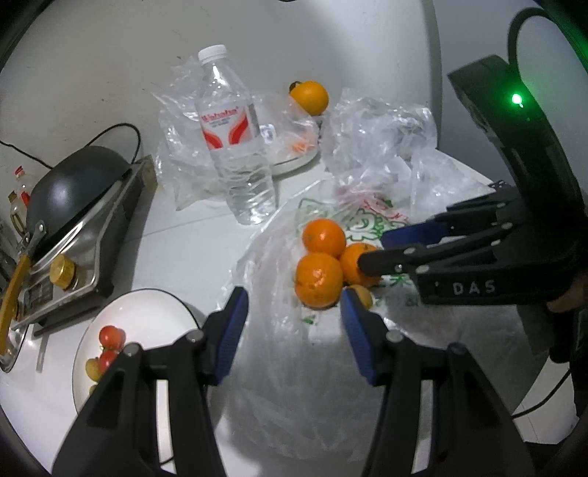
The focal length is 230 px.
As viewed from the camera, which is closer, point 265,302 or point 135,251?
point 265,302

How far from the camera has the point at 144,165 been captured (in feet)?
1.51

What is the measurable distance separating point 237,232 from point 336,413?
0.771 ft

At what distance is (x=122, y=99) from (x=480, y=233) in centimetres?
68.3

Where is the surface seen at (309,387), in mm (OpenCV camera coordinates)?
(12, 107, 134)

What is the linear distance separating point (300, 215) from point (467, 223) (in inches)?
6.44

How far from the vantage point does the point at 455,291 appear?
76 millimetres

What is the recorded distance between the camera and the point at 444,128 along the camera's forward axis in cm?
47.4

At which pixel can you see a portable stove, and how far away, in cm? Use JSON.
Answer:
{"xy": [110, 227], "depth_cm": 24.1}

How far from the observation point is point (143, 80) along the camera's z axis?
1.179ft

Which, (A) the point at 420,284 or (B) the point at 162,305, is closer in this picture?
(A) the point at 420,284

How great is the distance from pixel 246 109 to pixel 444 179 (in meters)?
0.26

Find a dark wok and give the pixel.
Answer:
(70, 187)

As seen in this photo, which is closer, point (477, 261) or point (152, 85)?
point (477, 261)

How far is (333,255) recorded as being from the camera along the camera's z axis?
0.640 ft

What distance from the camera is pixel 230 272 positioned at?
23.6cm

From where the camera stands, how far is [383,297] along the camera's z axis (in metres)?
0.18

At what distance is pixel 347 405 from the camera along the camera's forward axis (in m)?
0.12

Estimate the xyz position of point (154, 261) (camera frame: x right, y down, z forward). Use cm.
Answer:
(-19.2, 3.4, 27.0)
